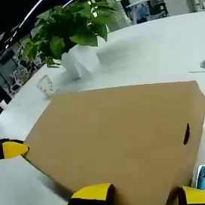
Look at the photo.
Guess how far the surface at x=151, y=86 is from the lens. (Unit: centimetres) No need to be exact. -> Depth: 17 cm.
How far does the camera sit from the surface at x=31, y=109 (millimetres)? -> It's 731 mm away.
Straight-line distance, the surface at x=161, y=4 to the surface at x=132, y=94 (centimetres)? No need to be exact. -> I get 428 cm.
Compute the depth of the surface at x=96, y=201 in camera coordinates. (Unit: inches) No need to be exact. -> The camera is 3 in from the surface at x=96, y=201.
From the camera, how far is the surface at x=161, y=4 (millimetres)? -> The camera is 3356 mm from the surface at x=161, y=4.
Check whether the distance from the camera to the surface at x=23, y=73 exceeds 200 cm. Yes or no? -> yes
